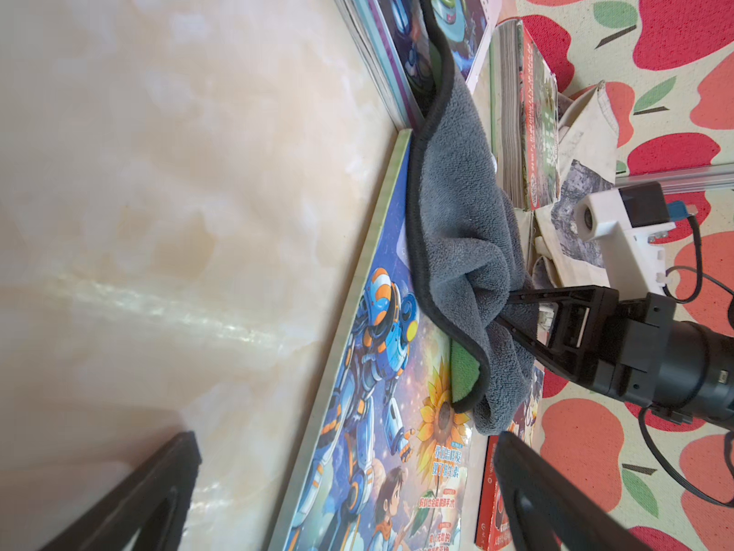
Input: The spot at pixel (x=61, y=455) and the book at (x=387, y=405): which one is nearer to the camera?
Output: That would be the spot at pixel (x=61, y=455).
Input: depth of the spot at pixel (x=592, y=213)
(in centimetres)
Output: Looks like 22.9 centimetres.
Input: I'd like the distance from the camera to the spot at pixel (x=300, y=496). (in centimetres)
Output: Its depth is about 12.2 centimetres.
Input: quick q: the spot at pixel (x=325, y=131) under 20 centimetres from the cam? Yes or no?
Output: Yes.
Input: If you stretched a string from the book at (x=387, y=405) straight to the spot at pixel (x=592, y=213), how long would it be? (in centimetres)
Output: 19.2 centimetres or so.
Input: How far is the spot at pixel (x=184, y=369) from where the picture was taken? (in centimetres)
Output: Depth: 9.2 centimetres.
